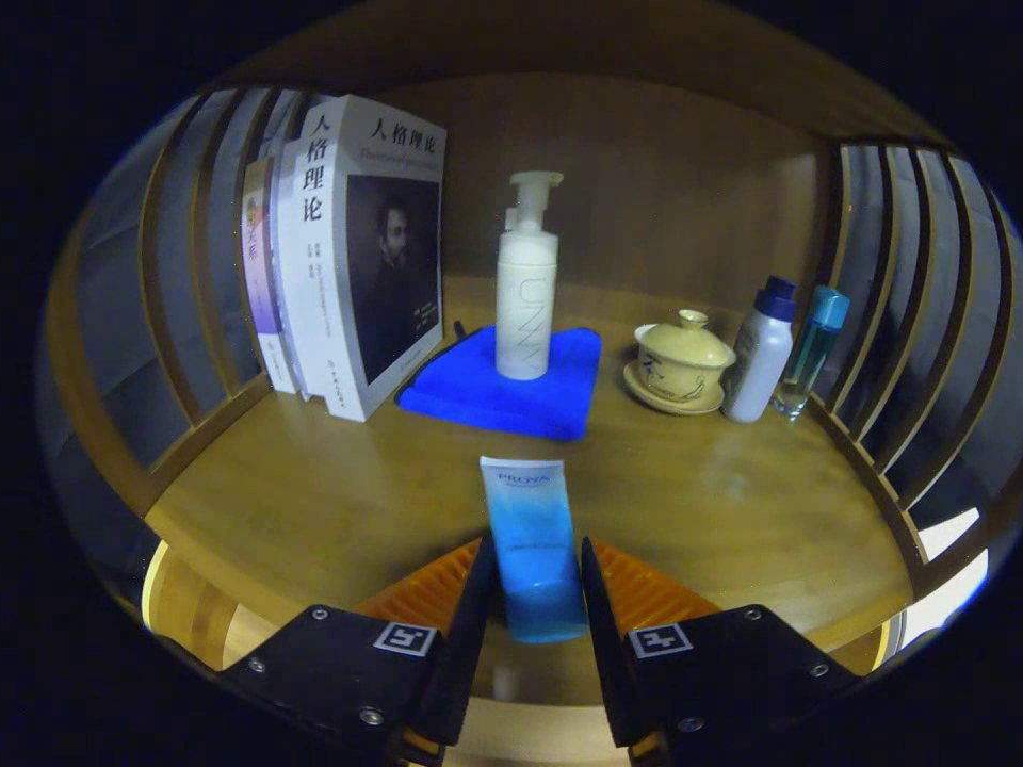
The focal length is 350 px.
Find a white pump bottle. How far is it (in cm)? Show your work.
Location: (526, 288)
Opposite edges: (496, 273), (557, 277)
Size in pixels = √((557 - 496)² + (277 - 273)²) = 61 px
True size ≈ 4.2 cm
Depth = focal length · true size / size in pixels = 350 · 4.2 / 61 = 24.1 cm
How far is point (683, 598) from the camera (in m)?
0.086
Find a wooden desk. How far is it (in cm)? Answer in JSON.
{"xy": [753, 511], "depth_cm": 17.5}
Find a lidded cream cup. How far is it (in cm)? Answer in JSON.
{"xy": [682, 357], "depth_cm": 22.8}
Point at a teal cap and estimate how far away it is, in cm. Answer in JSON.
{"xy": [830, 307], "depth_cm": 20.2}
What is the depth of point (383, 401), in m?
0.254
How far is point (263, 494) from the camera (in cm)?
15.9
